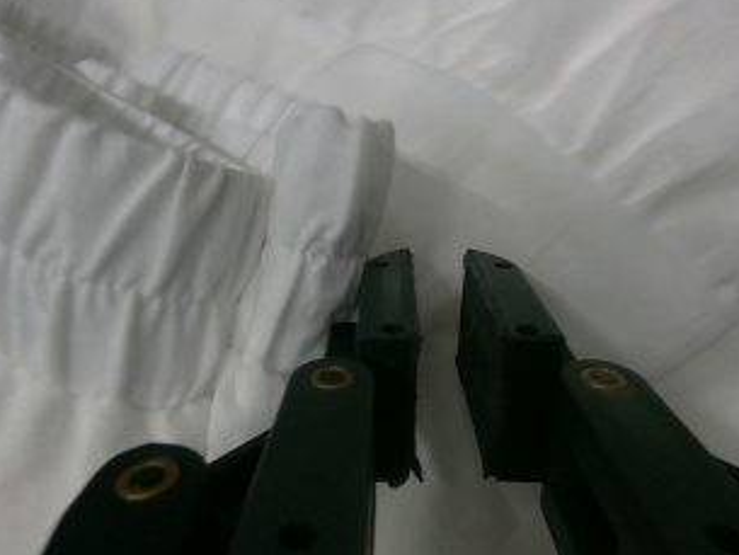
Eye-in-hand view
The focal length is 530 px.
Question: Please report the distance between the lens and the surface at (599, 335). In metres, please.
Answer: 0.11m, roughly.

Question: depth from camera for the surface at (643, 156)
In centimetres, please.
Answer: 12cm or so.

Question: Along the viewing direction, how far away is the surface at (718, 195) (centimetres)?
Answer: Somewhere near 12cm.

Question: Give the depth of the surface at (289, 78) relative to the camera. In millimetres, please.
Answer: Close to 175mm.

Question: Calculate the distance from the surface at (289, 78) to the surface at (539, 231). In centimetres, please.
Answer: Looks like 10cm.

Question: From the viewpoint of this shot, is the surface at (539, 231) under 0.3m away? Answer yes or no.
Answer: Yes

